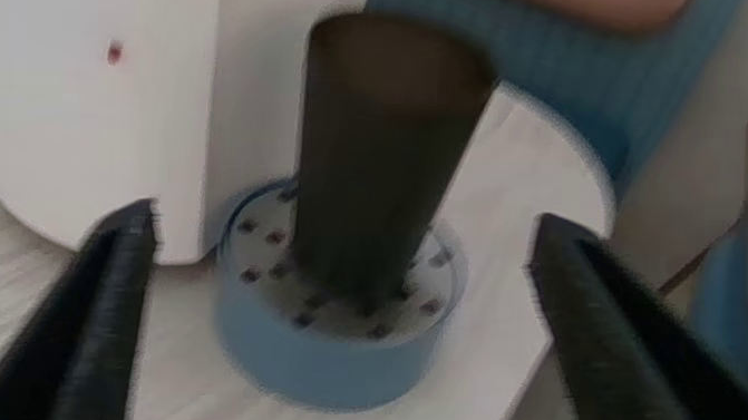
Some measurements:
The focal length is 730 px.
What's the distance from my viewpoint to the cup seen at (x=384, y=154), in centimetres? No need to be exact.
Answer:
28 centimetres.
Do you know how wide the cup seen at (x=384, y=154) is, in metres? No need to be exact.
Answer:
Roughly 0.06 metres.
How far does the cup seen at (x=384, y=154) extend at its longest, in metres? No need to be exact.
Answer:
Estimated 0.12 metres.
